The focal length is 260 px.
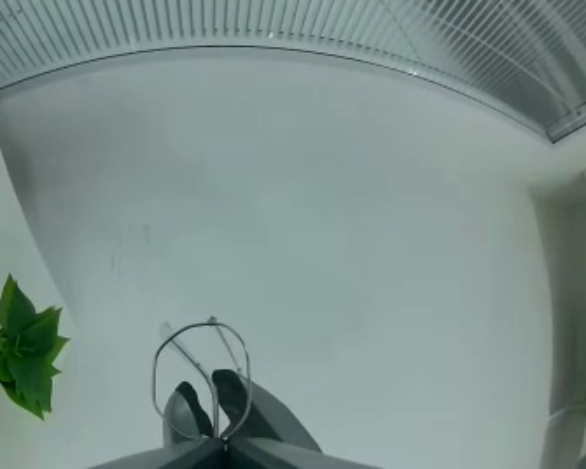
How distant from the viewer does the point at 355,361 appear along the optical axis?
678mm

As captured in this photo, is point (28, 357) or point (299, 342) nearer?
point (28, 357)

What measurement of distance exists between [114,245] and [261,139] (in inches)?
17.63

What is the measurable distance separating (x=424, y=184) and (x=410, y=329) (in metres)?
0.425

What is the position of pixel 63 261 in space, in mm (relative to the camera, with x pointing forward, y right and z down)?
(533, -591, 38)

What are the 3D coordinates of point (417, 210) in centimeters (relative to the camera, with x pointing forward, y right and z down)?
(79.2, 36.5, -7.9)

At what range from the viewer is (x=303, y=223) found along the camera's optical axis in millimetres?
701

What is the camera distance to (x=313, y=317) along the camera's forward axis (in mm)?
671

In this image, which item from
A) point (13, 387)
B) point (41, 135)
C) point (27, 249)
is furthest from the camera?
point (41, 135)

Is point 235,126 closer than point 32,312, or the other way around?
point 32,312

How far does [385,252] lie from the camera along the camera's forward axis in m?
0.750

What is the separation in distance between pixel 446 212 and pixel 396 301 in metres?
0.329

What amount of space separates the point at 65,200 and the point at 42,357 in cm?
50.7

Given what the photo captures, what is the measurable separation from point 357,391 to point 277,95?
777mm

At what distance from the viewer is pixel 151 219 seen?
1.992ft

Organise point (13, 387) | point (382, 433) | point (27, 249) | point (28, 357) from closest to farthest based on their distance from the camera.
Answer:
1. point (13, 387)
2. point (28, 357)
3. point (27, 249)
4. point (382, 433)

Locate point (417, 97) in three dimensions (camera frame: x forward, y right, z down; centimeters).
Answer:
(65.7, 31.4, -35.1)

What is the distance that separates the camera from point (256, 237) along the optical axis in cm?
66.7

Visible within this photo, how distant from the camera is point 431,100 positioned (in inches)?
26.30

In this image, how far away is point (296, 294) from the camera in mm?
669

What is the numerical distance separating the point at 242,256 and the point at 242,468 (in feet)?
1.947

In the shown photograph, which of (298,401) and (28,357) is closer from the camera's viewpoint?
(28,357)

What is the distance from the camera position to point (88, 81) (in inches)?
17.62
